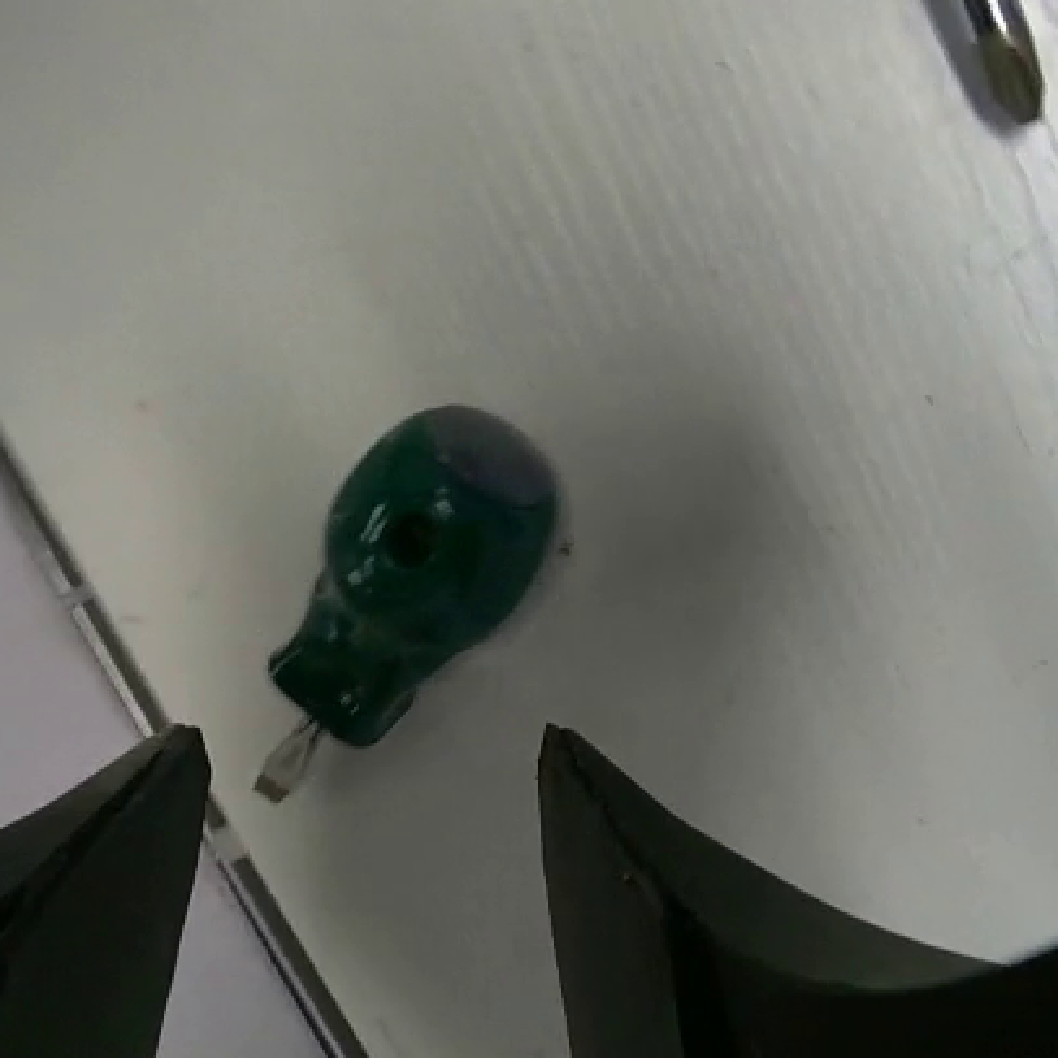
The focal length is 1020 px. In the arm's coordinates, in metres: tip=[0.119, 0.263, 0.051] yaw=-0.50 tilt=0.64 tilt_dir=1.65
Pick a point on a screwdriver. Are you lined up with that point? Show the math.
Screwdriver: pixel (1017, 71)
Where the gripper would land, going straight down: (442, 680)
Offset right in the image ≈ 0.071 m
Offset up in the image ≈ 0.090 m
Image right, in the arm's axes = (cos(yaw), sin(yaw)) = (cos(-0.50), sin(-0.50)) = (0.878, -0.479)
Image up, in the arm's axes = (-sin(yaw), cos(yaw)) = (0.479, 0.878)
Move = offset right · image right + offset up · image up = 0.071 · (0.878, -0.479) + 0.090 · (0.479, 0.878) = (0.105, 0.045) m
Target = tip + move = (0.119, 0.263) + (0.105, 0.045) = (0.224, 0.308) m
Length of the move = √(0.105² + 0.045²) = 0.114 m
Lined up (within 0.02 m)? 0.114 ≥ 0.02, so no
